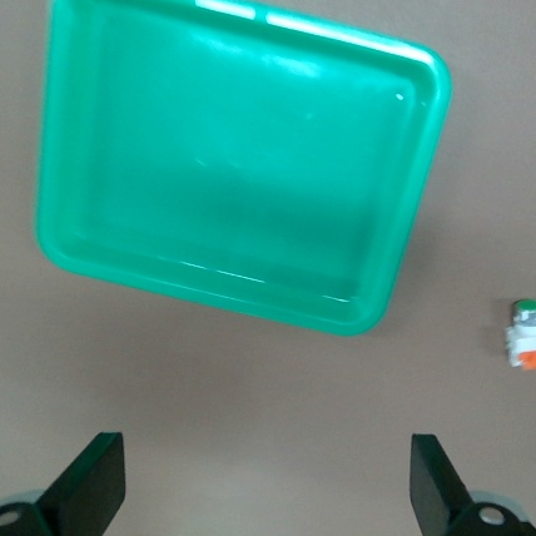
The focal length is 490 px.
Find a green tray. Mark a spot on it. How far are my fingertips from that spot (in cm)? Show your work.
Where the fingertips would meet: at (269, 444), depth ≈ 16.4 cm
Green tray: at (233, 142), depth ≈ 44.0 cm
Ahead = object depth − fingertip depth = 44.0 − 16.4 = 27.6 cm
Right of the fingertips ≈ -4.9 cm
Down from the fingertips ≈ -17.0 cm
Total distance = √(ahead² + right² + down²) = √(27.6² + (-4.9)² + (-17.0)²) = 32.8 cm
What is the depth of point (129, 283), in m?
0.457
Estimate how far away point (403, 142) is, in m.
0.432
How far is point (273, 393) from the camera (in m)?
0.520
